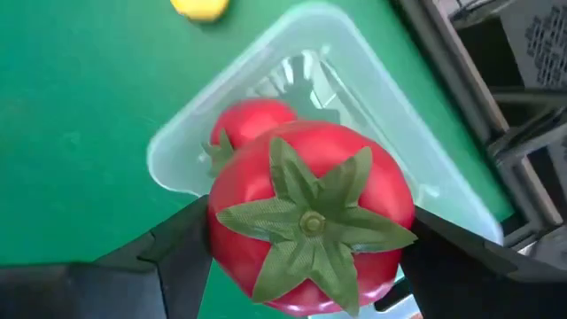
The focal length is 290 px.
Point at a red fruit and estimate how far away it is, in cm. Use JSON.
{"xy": [268, 194], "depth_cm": 8.0}
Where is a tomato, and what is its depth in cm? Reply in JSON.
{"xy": [325, 143], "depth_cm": 8.3}
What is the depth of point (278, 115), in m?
0.174
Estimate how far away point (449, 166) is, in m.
0.180
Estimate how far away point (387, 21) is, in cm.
22.0
